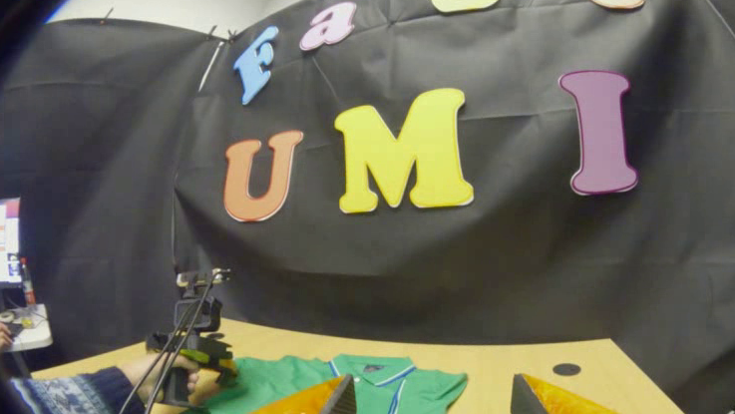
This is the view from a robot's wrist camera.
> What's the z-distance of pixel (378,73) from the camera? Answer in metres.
It's roughly 0.815 m from the lens.
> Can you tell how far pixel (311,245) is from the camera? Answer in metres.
Its depth is about 0.840 m.
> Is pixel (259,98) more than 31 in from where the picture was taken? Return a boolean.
True
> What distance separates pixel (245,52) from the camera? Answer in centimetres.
Estimated at 118.4 cm.
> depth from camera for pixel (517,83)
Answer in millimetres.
That's 617 mm.
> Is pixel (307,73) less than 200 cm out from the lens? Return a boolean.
True
